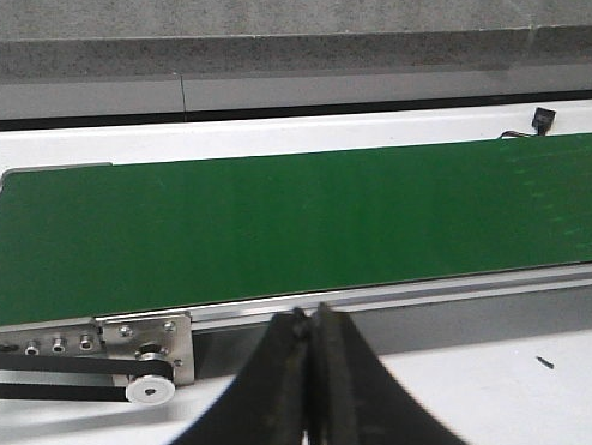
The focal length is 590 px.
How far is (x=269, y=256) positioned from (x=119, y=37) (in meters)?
0.30

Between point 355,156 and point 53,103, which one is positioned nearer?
point 355,156

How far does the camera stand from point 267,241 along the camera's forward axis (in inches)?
15.47

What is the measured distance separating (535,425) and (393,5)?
467 mm

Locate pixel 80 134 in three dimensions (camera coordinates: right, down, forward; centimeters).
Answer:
(-22.0, -8.9, 60.8)

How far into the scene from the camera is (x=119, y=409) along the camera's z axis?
37.4cm

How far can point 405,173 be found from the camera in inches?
17.95

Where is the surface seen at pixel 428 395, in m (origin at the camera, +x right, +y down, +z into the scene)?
(0.087, 0.114, 0.388)

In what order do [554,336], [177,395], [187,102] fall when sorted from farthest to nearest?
[187,102], [554,336], [177,395]

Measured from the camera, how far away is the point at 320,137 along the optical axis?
620 mm

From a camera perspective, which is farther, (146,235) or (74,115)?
(74,115)

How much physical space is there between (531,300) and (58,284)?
340 millimetres

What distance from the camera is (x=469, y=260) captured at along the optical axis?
0.38 meters

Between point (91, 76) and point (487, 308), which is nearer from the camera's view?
point (487, 308)

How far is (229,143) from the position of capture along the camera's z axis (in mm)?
606

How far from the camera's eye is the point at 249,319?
0.36m

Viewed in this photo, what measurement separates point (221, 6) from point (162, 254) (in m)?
0.35

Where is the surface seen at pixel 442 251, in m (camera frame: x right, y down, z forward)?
(0.098, 0.019, 0.389)

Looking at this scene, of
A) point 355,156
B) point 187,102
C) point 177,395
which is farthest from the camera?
point 187,102

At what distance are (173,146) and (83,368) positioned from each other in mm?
309

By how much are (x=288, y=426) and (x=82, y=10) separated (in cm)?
61.9

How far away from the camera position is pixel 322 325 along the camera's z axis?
106mm

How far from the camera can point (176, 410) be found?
375 millimetres
